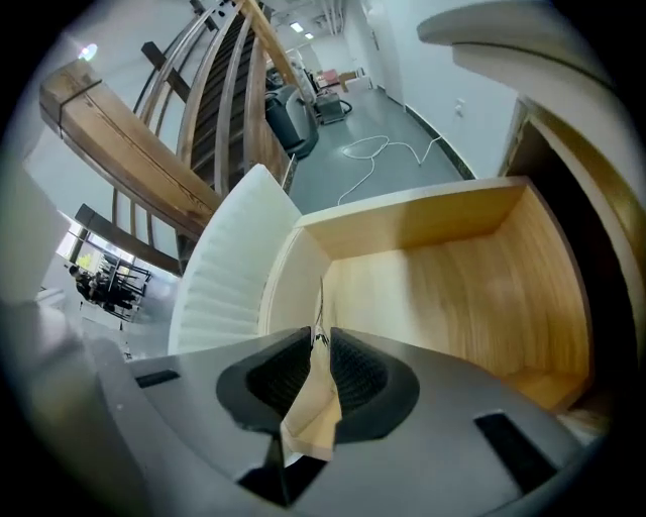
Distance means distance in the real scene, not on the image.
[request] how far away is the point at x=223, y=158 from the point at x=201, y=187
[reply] 25 cm.
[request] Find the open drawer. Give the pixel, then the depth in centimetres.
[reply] x=453, y=294, 17 cm
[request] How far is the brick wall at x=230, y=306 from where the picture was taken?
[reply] No brick wall in view.
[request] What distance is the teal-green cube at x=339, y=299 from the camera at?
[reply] No teal-green cube in view.
